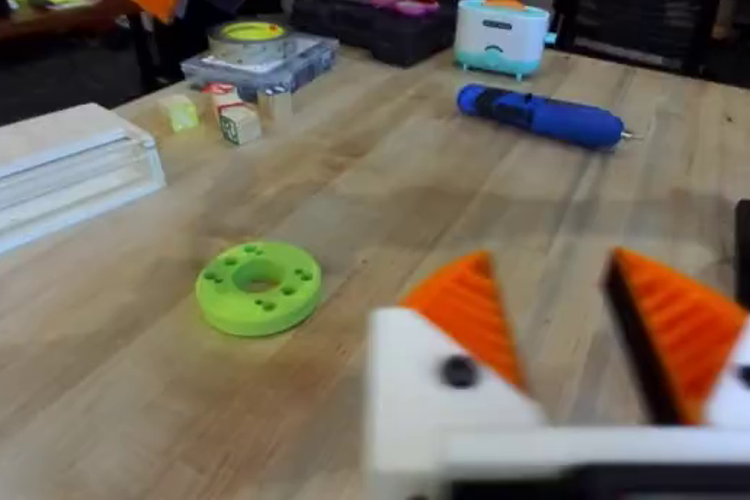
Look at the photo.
<question>How much is the width of the screwdriver seen at column 582, row 124, in cm?</question>
<answer>4.2 cm</answer>
<question>Distance of the screwdriver seen at column 582, row 124 from the lens, in cm?</question>
<answer>61.1 cm</answer>
<question>Could you tell me how long the screwdriver seen at column 582, row 124 is in the real world, in cm?</question>
<answer>22.6 cm</answer>
